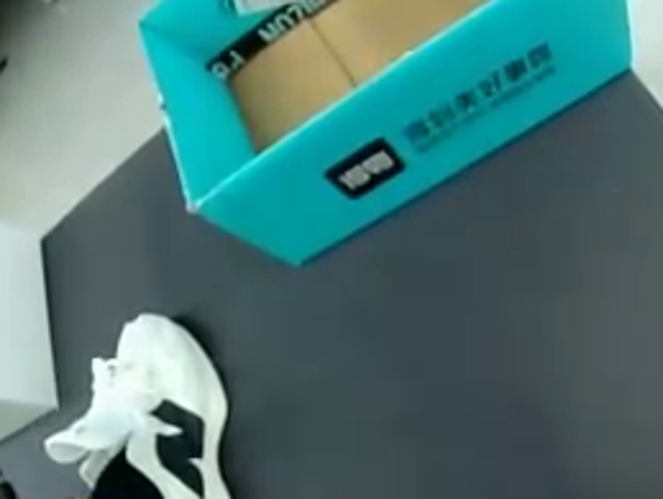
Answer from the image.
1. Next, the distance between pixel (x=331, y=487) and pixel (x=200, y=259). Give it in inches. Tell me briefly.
It's about 11.6 inches.
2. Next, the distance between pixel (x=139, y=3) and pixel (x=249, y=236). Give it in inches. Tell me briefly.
It's about 93.8 inches.
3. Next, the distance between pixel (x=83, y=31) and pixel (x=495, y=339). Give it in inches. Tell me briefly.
It's about 113.2 inches.
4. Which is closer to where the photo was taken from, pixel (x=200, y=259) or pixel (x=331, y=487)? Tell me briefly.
That would be pixel (x=331, y=487).
